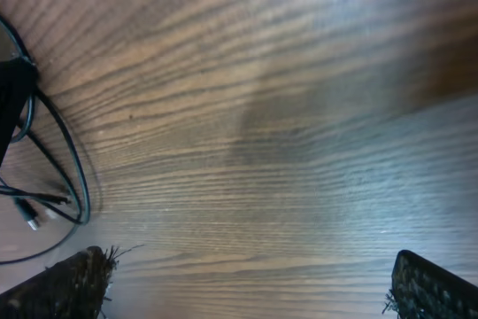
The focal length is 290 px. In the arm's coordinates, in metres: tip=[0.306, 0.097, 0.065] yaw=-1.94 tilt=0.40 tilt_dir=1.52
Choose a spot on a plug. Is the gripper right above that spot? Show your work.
Plug: pixel (28, 213)
Where the gripper would land: (307, 157)
Error right in the image ≈ -0.318 m
Error up in the image ≈ -0.153 m
Image right, in the arm's axes = (cos(yaw), sin(yaw)) = (cos(-1.94), sin(-1.94)) = (-0.361, -0.933)
Image up, in the arm's axes = (-sin(yaw), cos(yaw)) = (0.933, -0.361)
Move = error right × image right + error up × image up = -0.318 × (-0.361, -0.933) + (-0.153) × (0.933, -0.361) = (-0.028, 0.352) m
Goal = tip + move = (0.306, 0.097) + (-0.028, 0.352) = (0.278, 0.449) m
Length of the move = √((-0.028)² + 0.352²) = 0.353 m
Lined up (within 0.02 m)? 0.353 ≥ 0.02, so no
